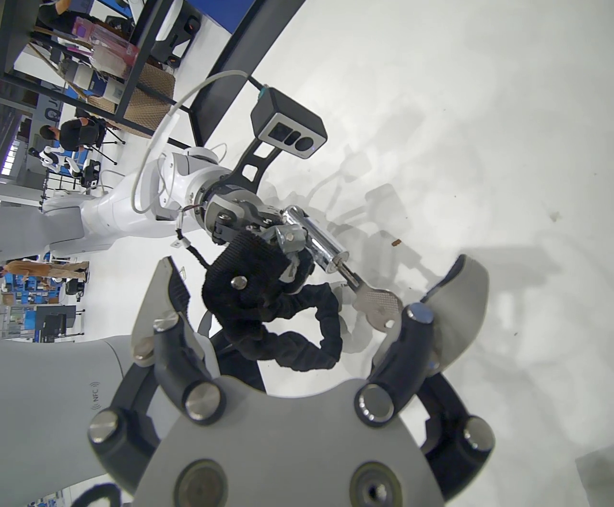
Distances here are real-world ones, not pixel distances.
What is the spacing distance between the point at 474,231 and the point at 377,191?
115mm

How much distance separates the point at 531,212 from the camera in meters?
0.19

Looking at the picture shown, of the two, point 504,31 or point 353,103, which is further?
point 353,103

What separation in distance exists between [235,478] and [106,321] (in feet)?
14.06

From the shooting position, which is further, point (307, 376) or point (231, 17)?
point (231, 17)

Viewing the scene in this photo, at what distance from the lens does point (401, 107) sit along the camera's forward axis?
274 mm

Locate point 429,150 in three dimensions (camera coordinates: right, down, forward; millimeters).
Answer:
(148, -108, 250)

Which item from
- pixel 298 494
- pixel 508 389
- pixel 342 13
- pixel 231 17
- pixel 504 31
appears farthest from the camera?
pixel 231 17

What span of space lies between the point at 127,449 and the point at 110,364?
41.1 centimetres

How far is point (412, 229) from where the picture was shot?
0.829 ft

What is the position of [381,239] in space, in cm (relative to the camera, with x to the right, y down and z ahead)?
(9.9, -0.7, 27.3)

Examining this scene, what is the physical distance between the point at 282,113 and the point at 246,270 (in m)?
0.13

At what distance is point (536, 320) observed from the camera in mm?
180

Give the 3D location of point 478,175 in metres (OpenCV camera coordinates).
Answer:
(0.181, -0.071, 0.219)

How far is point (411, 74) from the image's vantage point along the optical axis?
0.885ft

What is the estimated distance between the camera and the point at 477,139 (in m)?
0.22

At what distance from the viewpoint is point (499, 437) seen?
0.599 ft

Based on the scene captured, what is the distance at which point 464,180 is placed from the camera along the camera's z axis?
22.6 centimetres

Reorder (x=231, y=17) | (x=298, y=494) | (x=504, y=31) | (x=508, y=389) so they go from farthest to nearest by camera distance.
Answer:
(x=231, y=17), (x=504, y=31), (x=508, y=389), (x=298, y=494)

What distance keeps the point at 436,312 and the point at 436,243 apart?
0.630 ft

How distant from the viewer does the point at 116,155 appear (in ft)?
12.23

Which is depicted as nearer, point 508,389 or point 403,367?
point 403,367

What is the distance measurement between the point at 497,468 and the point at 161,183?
0.47 m
